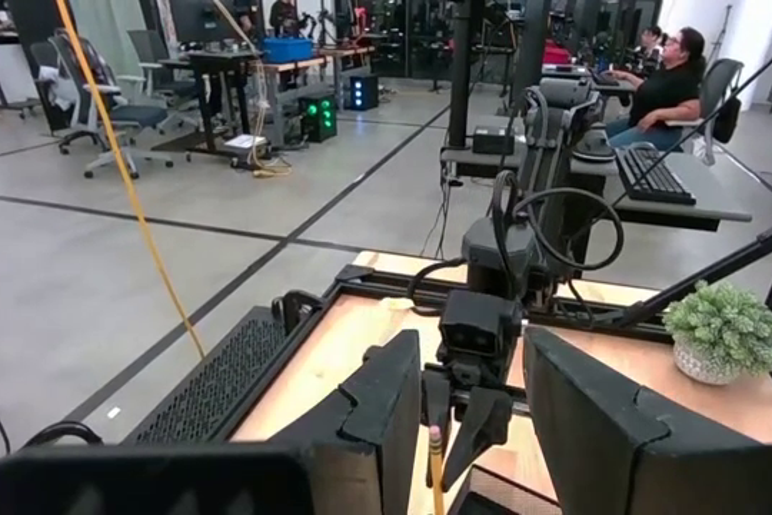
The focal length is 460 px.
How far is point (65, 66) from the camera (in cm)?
353.0
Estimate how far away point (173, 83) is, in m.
4.21
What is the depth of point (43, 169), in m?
3.91
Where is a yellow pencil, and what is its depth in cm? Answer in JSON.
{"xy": [435, 445], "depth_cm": 33.1}
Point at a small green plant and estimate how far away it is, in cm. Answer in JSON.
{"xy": [721, 321], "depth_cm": 62.7}
